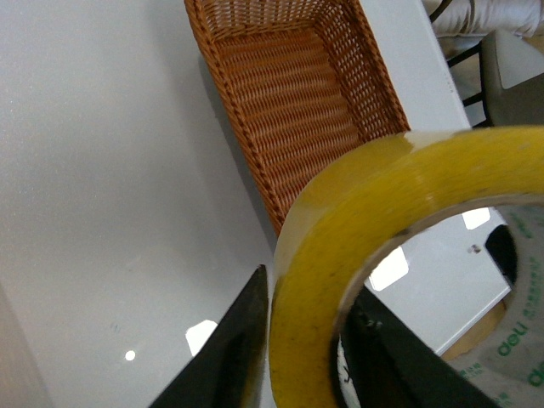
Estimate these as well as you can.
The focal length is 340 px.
Seen from the camera, of pixel (69, 117) and pixel (352, 328) the further one is pixel (69, 117).
In the real scene, pixel (152, 109) and pixel (211, 67) are separated by 8.8 centimetres, point to point.
In this photo, of pixel (252, 209) and pixel (384, 344), the more distant one is pixel (252, 209).
Taking depth into account, pixel (384, 344) and pixel (159, 59) are 39.3 centimetres apart.
For pixel (211, 67) versus pixel (159, 59), the deeper object is pixel (159, 59).
